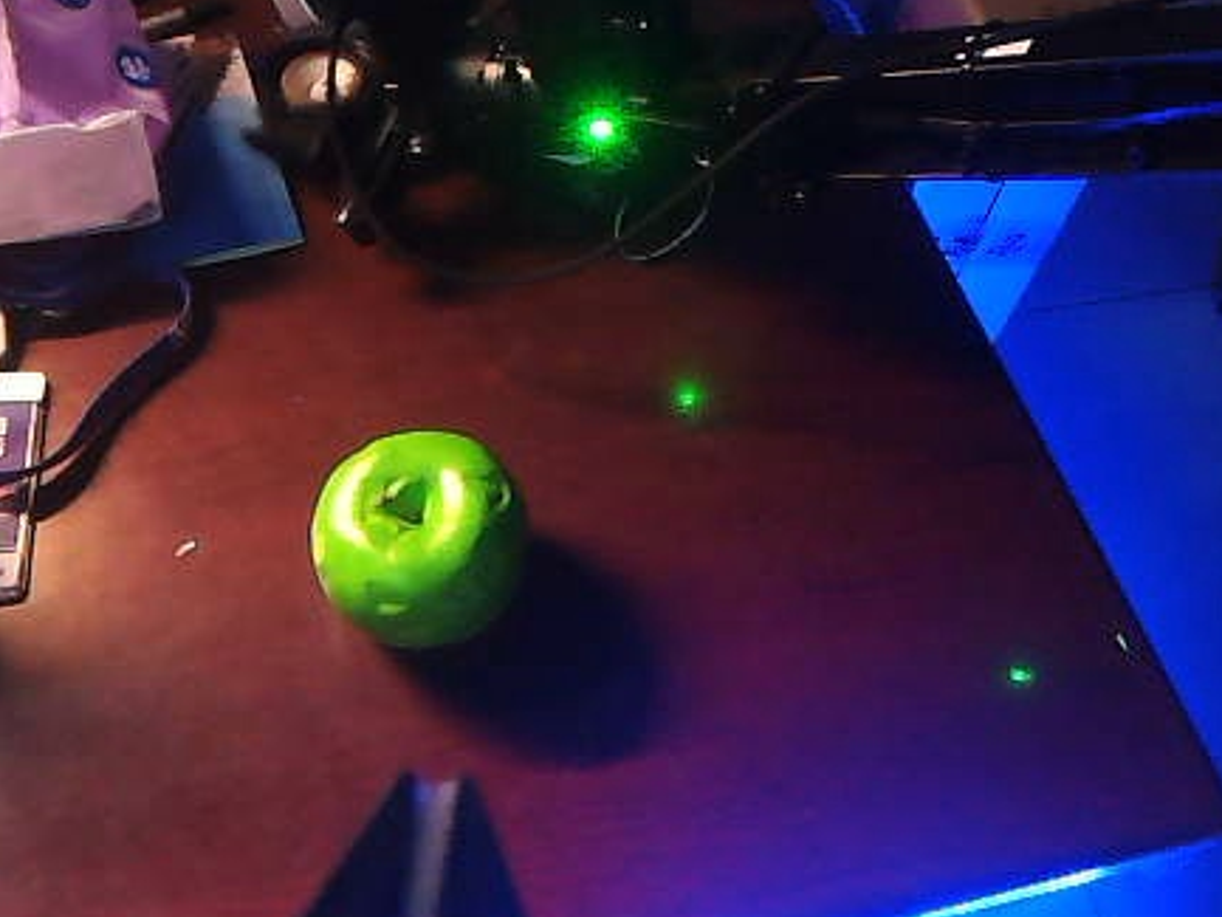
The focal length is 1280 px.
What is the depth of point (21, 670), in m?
0.49
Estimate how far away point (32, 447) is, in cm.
54.7
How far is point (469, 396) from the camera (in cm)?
58.1
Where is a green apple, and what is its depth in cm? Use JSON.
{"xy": [416, 534], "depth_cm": 46.4}
